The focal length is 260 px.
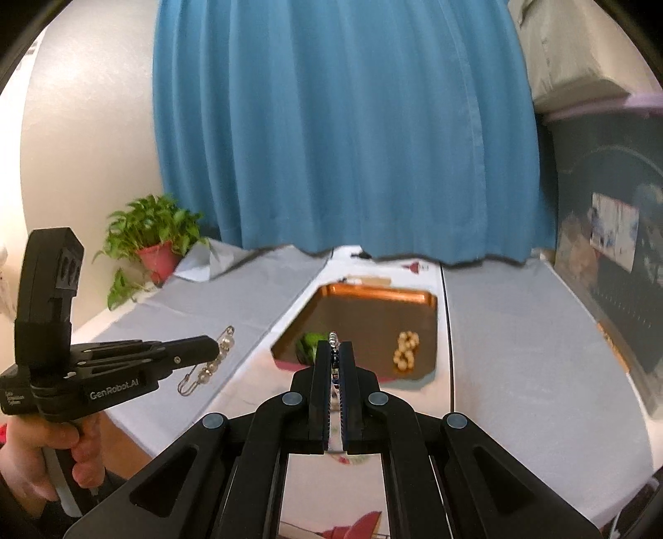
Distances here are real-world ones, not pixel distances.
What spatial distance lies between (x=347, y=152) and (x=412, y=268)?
0.356 metres

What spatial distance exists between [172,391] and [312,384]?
36.9cm

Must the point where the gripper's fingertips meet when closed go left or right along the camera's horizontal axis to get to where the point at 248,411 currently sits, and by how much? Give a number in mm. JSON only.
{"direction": "left", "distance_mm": 112}

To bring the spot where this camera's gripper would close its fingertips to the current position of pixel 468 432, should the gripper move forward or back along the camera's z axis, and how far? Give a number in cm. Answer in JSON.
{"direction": "back", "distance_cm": 7.5}

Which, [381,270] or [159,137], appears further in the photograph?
[159,137]

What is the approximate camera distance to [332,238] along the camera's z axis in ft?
2.477

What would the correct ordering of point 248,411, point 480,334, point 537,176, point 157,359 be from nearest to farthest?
point 157,359, point 248,411, point 480,334, point 537,176

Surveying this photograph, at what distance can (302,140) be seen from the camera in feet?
1.999

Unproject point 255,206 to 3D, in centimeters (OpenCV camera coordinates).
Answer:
(-24.1, -23.5, 75.9)

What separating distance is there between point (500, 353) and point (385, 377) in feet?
0.629

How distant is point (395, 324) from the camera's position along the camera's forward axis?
440mm

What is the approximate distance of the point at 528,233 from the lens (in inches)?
19.59

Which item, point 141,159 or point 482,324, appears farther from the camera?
point 141,159

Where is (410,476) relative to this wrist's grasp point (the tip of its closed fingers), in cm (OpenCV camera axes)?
(1.7, 0.8, -8.6)

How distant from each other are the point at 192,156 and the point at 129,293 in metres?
0.526

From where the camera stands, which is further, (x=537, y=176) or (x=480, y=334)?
(x=537, y=176)

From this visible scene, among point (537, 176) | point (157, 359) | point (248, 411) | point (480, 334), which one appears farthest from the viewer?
point (537, 176)

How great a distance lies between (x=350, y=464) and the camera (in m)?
0.217

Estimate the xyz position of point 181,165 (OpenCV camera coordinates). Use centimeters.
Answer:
(-54.1, -41.4, 73.0)

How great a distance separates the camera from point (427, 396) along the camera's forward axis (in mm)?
286

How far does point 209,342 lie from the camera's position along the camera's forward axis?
17.5 cm

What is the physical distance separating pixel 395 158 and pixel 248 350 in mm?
529

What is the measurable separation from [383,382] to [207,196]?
827 mm

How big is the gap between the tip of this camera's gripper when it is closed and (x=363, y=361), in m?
0.255

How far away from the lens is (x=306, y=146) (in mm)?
619

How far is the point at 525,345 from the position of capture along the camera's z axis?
32.1cm

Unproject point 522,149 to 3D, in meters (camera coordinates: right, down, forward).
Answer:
(0.452, -0.312, 0.418)
